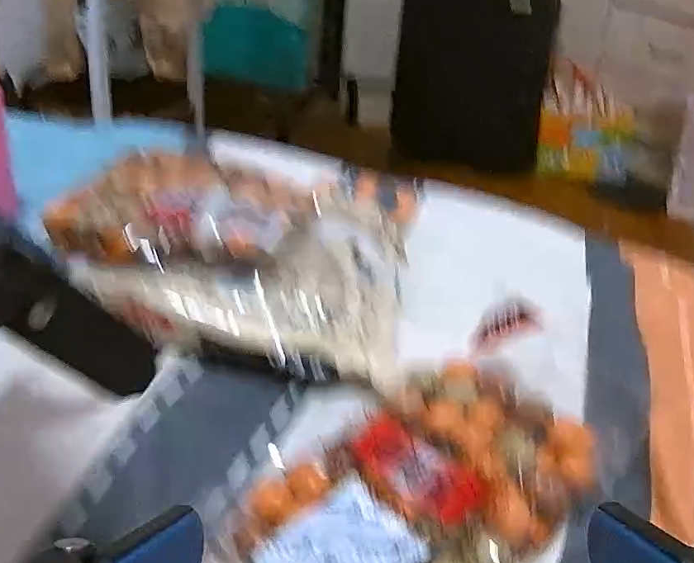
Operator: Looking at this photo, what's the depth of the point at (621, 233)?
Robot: 1.36 metres
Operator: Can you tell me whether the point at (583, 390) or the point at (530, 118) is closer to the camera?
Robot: the point at (583, 390)
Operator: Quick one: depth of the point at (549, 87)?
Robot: 1.50 metres
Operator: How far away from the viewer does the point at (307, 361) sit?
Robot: 0.26 metres
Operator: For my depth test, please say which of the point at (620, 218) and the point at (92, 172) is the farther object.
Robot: the point at (620, 218)
